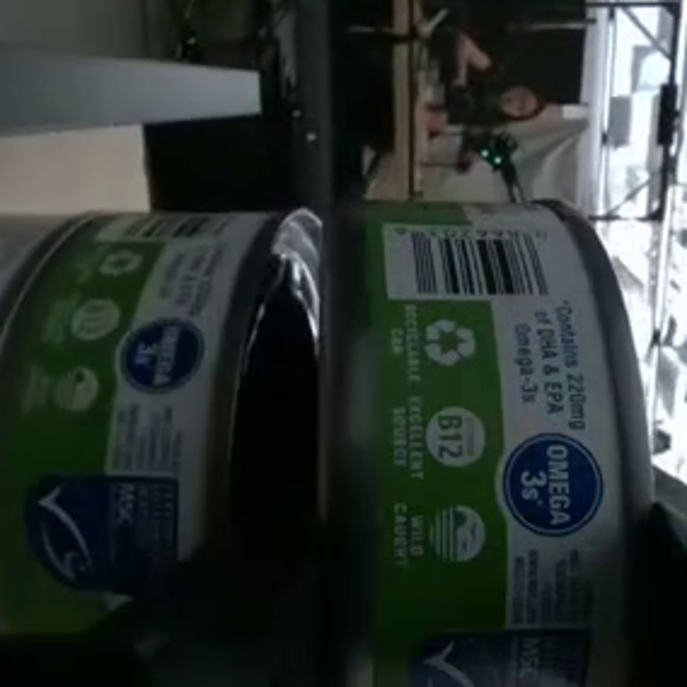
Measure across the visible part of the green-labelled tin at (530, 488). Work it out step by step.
Physical span ≈ 3.4 cm
Edges: (325, 488), (649, 488)
Span in pixels = 649 - 325 = 324 px
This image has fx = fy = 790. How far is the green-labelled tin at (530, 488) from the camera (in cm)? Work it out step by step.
Depth = focal length × physical span / span in pixels = 790 × 3.4 / 324 = 8.3 cm
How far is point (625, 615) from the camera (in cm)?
8.0
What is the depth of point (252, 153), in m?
2.650
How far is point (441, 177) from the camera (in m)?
3.646
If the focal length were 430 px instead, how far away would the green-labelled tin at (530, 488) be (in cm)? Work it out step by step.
Depth = focal length × physical span / span in pixels = 430 × 3.4 / 324 = 4.5 cm
